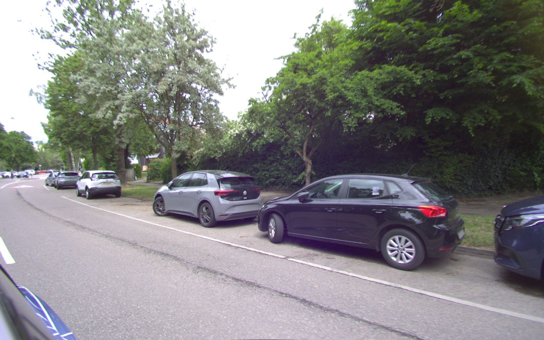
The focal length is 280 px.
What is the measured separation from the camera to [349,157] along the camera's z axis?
1230cm

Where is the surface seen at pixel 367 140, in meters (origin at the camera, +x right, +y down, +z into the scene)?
(4.00, -1.11, 11.28)

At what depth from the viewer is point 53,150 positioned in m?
49.3

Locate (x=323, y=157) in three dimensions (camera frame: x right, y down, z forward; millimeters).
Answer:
(2547, -511, 12867)

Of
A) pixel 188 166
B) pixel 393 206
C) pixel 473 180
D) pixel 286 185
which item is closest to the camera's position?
pixel 393 206

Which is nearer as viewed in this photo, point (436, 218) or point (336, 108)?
point (436, 218)

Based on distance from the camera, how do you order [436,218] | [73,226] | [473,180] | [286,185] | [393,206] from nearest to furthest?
[436,218] < [393,206] < [73,226] < [473,180] < [286,185]

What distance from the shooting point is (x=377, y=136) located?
10.6 meters

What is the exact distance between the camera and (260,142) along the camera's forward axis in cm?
1433

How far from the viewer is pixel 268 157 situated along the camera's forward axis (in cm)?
1519

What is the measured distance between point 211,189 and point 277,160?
7.48 metres

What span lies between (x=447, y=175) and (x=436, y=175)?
47cm

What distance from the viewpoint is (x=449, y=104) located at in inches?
384

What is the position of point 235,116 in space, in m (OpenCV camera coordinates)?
(-1.86, -2.96, 16.23)

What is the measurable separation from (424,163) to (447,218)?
7.66 m

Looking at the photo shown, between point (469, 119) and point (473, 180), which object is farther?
point (473, 180)

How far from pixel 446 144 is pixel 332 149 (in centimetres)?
436

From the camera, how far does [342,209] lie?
4.89 metres

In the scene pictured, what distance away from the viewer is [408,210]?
14.4 feet

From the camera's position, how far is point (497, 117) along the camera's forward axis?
8237 mm

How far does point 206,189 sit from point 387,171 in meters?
7.07

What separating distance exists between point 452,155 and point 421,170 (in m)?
1.22

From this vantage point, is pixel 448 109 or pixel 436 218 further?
pixel 448 109
